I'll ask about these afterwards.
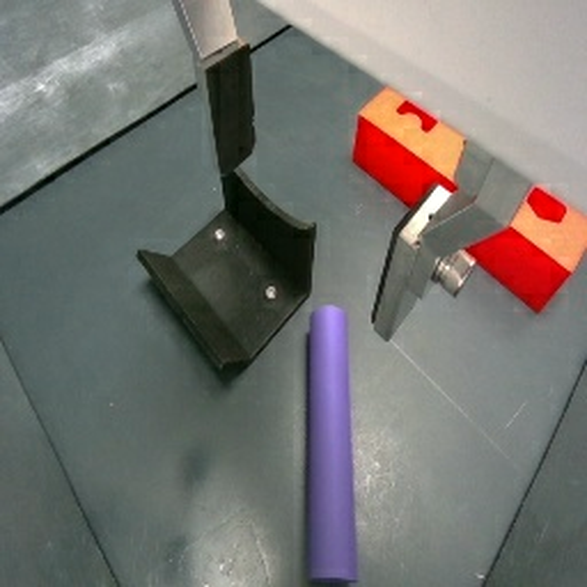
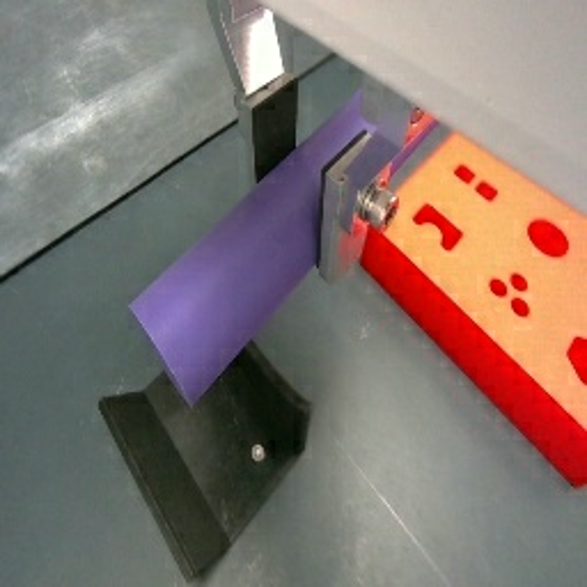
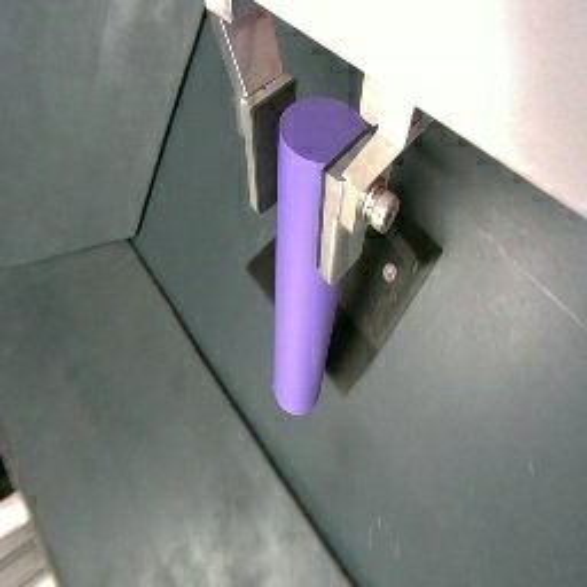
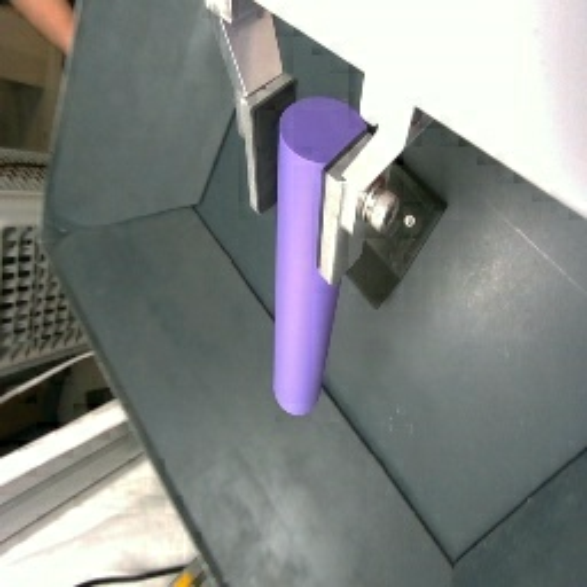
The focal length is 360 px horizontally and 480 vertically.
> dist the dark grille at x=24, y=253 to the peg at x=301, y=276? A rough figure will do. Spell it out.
One hundred twenty-nine centimetres.
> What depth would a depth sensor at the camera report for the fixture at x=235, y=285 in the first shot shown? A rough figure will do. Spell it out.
Thirty-four centimetres.
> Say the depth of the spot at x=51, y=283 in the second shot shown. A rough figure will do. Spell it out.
Thirty-five centimetres.
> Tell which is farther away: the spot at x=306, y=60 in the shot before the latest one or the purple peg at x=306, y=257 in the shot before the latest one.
The spot at x=306, y=60 in the shot before the latest one.
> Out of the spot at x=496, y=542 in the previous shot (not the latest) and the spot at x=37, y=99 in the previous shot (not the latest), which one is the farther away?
The spot at x=37, y=99 in the previous shot (not the latest).
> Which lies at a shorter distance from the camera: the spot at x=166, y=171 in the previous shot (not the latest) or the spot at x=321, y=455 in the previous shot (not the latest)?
The spot at x=321, y=455 in the previous shot (not the latest).
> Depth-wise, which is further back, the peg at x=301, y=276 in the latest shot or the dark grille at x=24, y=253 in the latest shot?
The dark grille.
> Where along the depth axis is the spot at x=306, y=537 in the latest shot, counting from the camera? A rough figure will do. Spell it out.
Forty-one centimetres.
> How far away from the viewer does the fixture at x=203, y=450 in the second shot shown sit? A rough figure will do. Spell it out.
Twenty-eight centimetres.
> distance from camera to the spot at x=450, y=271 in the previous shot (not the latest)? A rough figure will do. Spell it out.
Twenty-six centimetres.
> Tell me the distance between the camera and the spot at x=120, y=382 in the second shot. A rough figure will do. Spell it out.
Thirty-one centimetres.
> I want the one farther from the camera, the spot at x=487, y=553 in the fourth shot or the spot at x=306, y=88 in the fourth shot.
The spot at x=306, y=88 in the fourth shot.
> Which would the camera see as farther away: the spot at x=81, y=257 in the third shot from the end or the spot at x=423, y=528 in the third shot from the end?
The spot at x=81, y=257 in the third shot from the end.
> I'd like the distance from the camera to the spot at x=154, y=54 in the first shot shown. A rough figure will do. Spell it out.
Forty-six centimetres.
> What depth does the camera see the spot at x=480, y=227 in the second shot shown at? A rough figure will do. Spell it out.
Thirty-three centimetres.
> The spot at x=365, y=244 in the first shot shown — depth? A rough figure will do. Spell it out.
Thirty-seven centimetres.
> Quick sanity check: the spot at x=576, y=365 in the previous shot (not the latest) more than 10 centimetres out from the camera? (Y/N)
Y.
